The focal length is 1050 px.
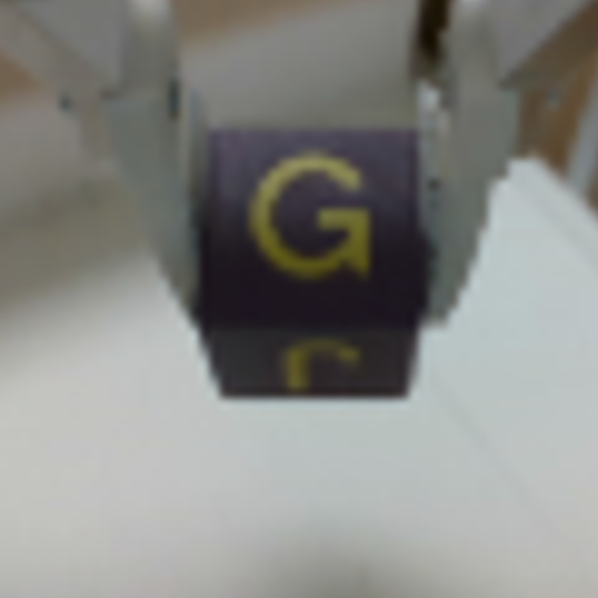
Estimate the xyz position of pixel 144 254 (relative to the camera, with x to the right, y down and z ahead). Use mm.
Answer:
(-47, -14, 326)

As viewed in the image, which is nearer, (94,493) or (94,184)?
(94,493)

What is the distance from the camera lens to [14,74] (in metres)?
0.26

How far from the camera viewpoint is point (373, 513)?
274 millimetres

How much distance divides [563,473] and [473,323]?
56 mm

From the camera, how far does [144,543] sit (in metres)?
0.26

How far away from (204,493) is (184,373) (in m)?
0.04

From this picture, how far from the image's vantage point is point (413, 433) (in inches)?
11.50

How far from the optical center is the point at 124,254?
325mm

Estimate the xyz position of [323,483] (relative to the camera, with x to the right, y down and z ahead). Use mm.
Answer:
(7, 49, 277)

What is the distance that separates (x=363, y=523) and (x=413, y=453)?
1.05 inches

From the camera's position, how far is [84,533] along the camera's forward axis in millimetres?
264

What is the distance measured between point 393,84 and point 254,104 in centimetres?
6.1

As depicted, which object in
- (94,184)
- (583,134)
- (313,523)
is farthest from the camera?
(583,134)

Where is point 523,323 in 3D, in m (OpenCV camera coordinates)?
(0.070, 0.008, 0.323)

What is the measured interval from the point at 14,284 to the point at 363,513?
12.4cm

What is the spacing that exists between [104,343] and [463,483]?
0.11 m

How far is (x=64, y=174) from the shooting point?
0.33 meters

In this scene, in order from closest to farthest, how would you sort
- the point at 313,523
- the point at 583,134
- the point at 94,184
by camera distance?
the point at 313,523 < the point at 94,184 < the point at 583,134

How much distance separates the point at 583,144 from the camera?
0.45 m

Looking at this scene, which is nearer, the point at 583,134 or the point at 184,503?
the point at 184,503

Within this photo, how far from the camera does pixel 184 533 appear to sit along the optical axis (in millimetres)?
266
